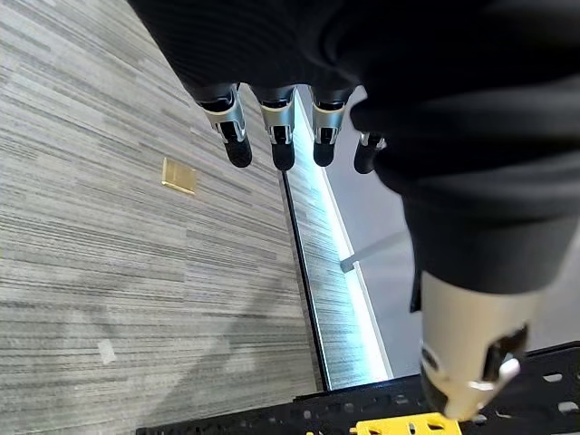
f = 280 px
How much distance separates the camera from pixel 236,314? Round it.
81 centimeters
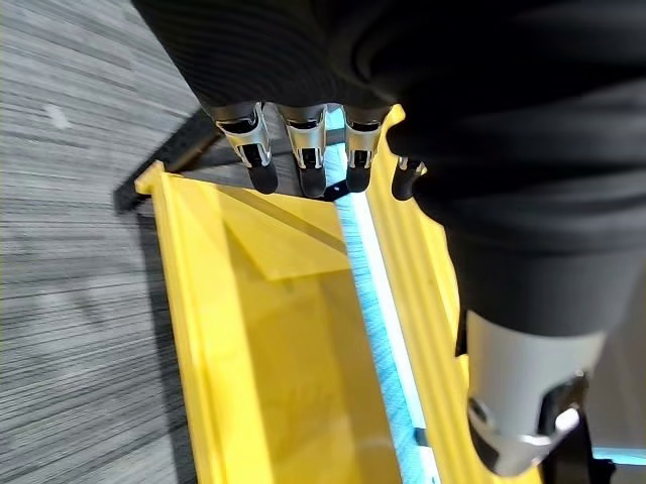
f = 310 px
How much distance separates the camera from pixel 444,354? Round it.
24 centimeters
